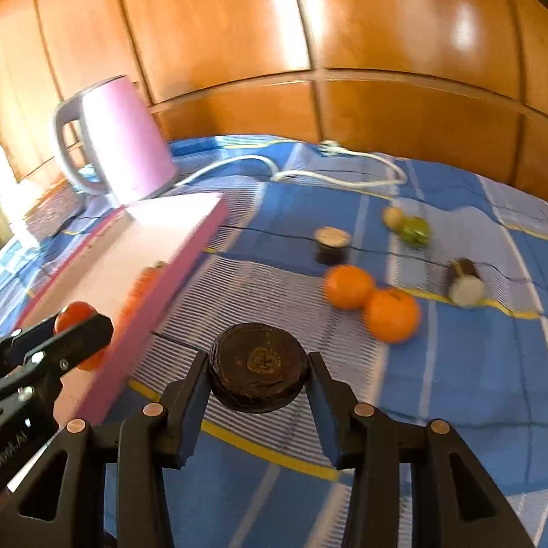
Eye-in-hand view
(1) A shout from the camera bounces off each object. Which of the green fruit at x=415, y=228 or the dark round fruit at x=259, y=363 sends its echo back quicker?
(a) the green fruit
(b) the dark round fruit
Solution: b
(2) To stack the green fruit at x=415, y=228 on top of the dark round fruit at x=259, y=363, which way across the picture must the green fruit at x=415, y=228 be moved, left or right?
(a) left
(b) right
Solution: a
(3) Which appears later when sweeping across the photo from left to right, the green fruit at x=415, y=228 or the dark round fruit at x=259, y=363?
(a) the green fruit
(b) the dark round fruit
Solution: a
